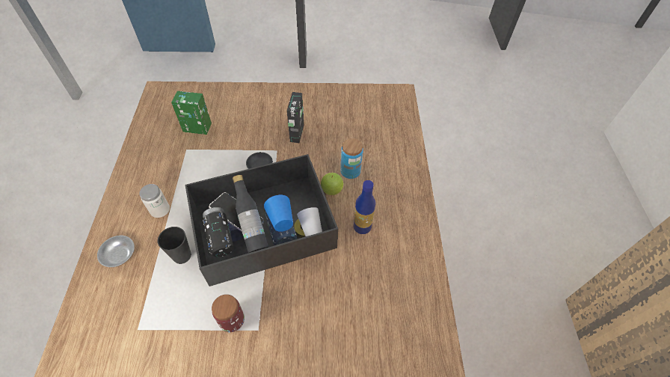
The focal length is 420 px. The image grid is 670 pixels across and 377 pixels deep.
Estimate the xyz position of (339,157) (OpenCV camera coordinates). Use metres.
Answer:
(0.015, -0.114, 1.545)

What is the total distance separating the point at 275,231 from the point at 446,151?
1.427 metres

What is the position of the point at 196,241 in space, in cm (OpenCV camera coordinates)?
(-39.3, 14.9, 119.4)

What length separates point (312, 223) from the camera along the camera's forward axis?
1282 millimetres

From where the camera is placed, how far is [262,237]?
1.212 m

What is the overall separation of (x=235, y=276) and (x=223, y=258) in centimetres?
8.2

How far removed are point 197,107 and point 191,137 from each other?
0.151 meters

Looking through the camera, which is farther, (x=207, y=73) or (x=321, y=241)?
(x=207, y=73)

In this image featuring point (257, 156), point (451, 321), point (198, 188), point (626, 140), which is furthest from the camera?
point (626, 140)

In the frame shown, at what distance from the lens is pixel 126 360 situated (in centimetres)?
112.0

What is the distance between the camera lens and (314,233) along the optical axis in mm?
1274

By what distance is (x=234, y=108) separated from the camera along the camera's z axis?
5.527ft

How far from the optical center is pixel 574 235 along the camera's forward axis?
6.854ft

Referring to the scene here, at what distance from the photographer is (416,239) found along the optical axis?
135.1cm

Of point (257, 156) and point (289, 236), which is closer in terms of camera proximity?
point (289, 236)

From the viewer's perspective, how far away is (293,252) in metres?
1.249

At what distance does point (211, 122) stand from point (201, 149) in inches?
5.43
